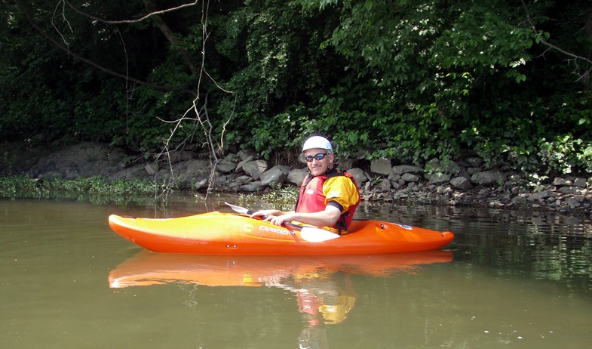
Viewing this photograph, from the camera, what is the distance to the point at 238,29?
10.8m

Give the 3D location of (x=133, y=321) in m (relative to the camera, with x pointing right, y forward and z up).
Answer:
(-0.88, 3.12, -0.79)

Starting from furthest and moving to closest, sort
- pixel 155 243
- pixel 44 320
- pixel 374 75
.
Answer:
1. pixel 374 75
2. pixel 155 243
3. pixel 44 320

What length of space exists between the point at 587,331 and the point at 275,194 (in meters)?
6.59

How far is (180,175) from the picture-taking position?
36.0ft

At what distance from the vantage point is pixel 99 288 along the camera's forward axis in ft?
12.4

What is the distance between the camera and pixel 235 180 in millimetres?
10711

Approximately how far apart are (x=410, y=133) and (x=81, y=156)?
22.6ft

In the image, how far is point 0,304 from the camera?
3395 mm

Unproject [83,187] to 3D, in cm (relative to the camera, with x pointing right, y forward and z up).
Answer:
(-386, 1042, -24)

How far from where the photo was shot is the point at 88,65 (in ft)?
43.5

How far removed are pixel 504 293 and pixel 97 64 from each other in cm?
1089

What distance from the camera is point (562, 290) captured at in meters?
3.88

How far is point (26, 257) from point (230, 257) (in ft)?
5.37

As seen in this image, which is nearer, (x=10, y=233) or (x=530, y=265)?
(x=530, y=265)

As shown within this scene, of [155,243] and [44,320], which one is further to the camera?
[155,243]

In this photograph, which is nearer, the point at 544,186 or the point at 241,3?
the point at 544,186

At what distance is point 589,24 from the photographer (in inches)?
366

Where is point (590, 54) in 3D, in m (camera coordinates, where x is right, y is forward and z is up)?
(4.71, 9.20, 1.93)

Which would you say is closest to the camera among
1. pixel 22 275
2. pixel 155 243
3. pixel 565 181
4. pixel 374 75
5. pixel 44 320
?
pixel 44 320

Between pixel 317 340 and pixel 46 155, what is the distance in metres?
11.0

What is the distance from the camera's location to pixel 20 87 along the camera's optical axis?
13766 mm

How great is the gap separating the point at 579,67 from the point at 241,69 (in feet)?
20.2
